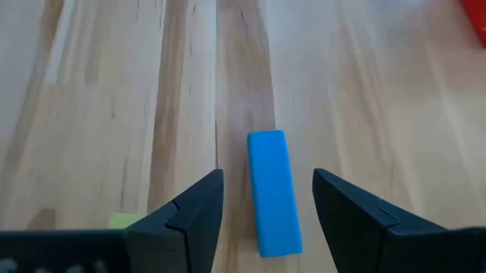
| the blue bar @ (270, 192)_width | 25mm |
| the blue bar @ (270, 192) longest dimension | 75mm |
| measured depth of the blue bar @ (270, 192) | 147mm |
